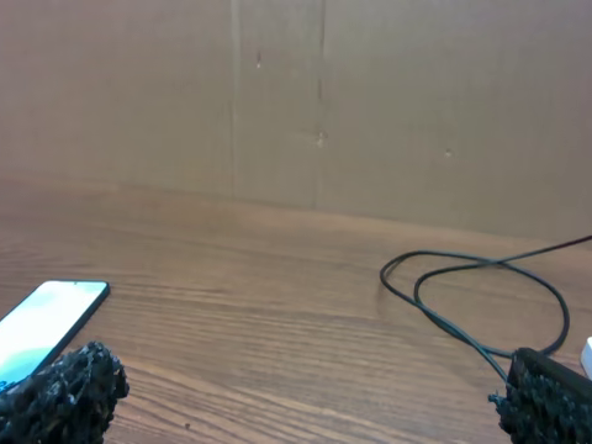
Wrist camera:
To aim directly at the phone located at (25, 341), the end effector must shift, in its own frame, down.
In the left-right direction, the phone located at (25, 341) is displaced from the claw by 26 cm to the left.
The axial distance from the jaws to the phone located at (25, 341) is 20 cm.
